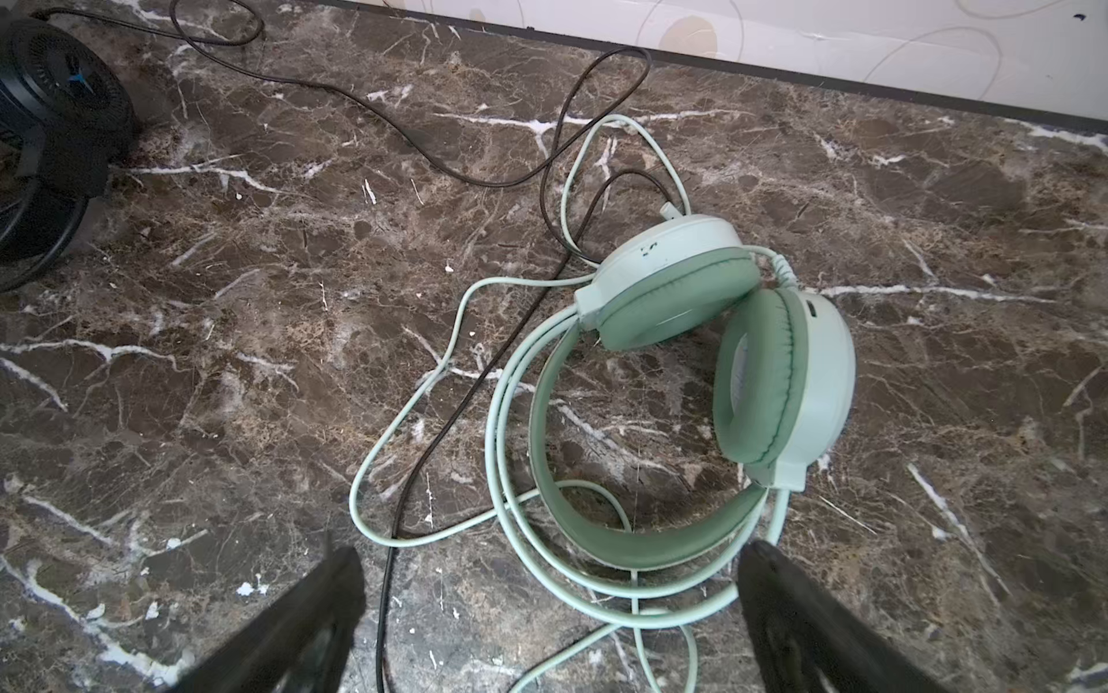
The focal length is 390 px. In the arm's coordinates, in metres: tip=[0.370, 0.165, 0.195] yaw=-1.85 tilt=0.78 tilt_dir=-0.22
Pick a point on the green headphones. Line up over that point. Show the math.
Green headphones: at (682, 272)
Spot straight below the gripper: (562, 512)
Gap right in the picture ~ 0.066 m
Gap up in the picture ~ 0.114 m
Picture right, in the arm's axes = (cos(yaw), sin(yaw)) = (cos(-1.85), sin(-1.85)) = (-0.276, -0.961)
Picture up, in the arm's axes = (-sin(yaw), cos(yaw)) = (0.961, -0.276)
Move = gap right * picture right + gap up * picture up = 0.066 * (-0.276, -0.961) + 0.114 * (0.961, -0.276) = (0.091, -0.095) m
New position = tip + move = (0.370, 0.165) + (0.091, -0.095) = (0.461, 0.070) m
Length of the move = sqrt(0.091**2 + (-0.095)**2) = 0.132 m
Lined up before the move (within 0.02 m)? 0.132 >= 0.02, so no
